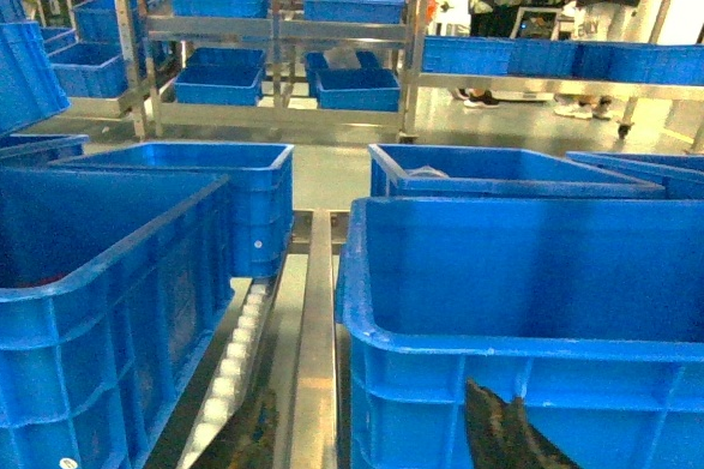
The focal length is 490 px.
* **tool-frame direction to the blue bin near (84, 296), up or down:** down
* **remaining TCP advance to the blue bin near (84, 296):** 155mm
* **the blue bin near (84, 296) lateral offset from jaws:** left 143mm
